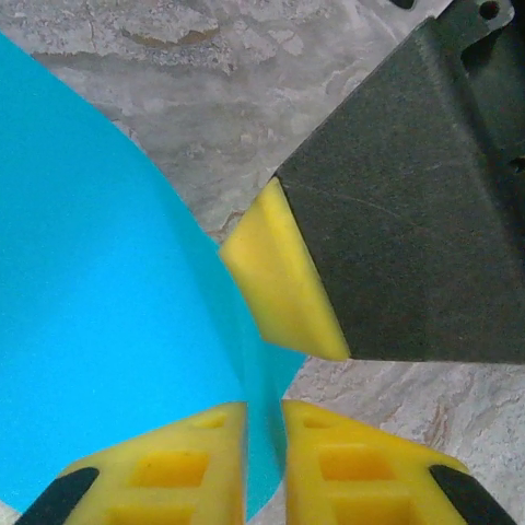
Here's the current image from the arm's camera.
[request] Determine the lateral and vertical displacement of the end effector required to align it with the blue paper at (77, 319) in the gripper frame. Use centimetres. Roughly is fine. Positive means right and down.
[reply] (-6, 0)
[request] Project the fingertip-to-blue paper vector onto the approach axis: how long is it, in centimetres? Roughly is fine.
[reply] 4
